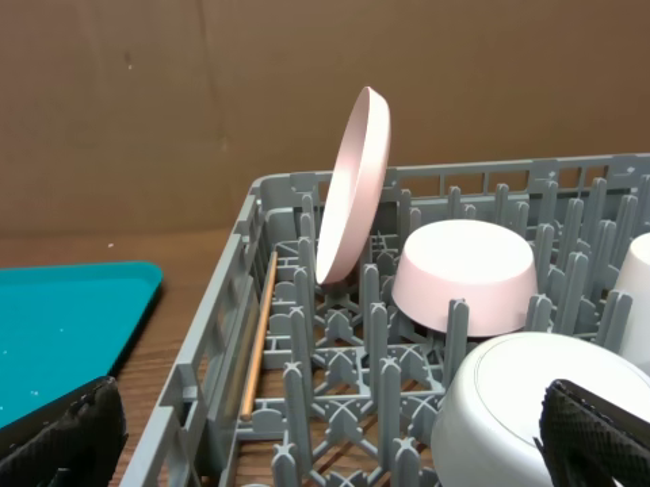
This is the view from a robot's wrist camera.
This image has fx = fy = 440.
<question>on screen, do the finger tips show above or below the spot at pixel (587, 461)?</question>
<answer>above</answer>
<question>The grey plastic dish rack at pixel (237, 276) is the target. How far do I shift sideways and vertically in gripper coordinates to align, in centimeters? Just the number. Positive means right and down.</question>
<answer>[-7.3, 9.5]</answer>
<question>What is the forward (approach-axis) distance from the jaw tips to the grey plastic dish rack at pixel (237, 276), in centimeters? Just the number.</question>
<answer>22.6</answer>
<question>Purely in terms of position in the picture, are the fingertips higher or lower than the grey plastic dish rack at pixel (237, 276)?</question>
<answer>lower</answer>
